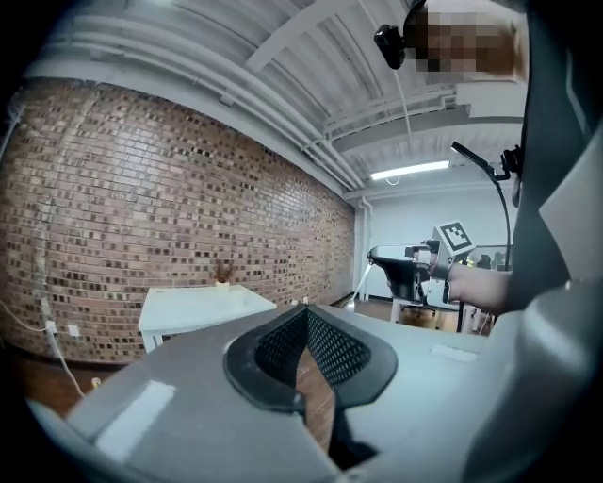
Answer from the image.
Q1. Camera-to-point (260, 198) range?
A: 0.83 m B: 0.45 m C: 1.52 m
A1. C

Q2. closest to cam between point (306, 175) and point (299, 317)?
A: point (299, 317) B: point (306, 175)
A2. A

Q3. Would you say point (206, 252) or point (245, 150) is farther from the camera?
A: point (245, 150) B: point (206, 252)
A3. A

Q4. is the camera less than 0.6 m away from point (215, 124)
A: Yes B: No
A4. B

